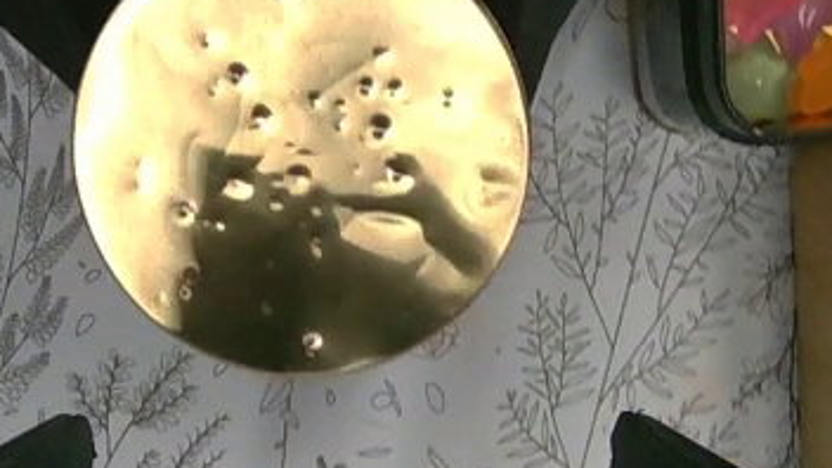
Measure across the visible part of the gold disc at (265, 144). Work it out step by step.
Physical span ~ 8.0 cm
Endpoints: (76, 144), (525, 144)
Span in pixels = 525 - 76 = 449 px
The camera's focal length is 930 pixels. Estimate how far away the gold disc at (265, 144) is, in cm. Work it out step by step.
Distance from the camera = focal length * physical span / span in pixels = 930 * 8.0 / 449 = 16.6 cm
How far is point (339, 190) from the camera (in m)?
0.166
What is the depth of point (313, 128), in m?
0.164
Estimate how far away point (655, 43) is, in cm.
20.4
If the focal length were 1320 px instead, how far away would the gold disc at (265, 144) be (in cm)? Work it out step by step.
Distance from the camera = focal length * physical span / span in pixels = 1320 * 8.0 / 449 = 23.5 cm
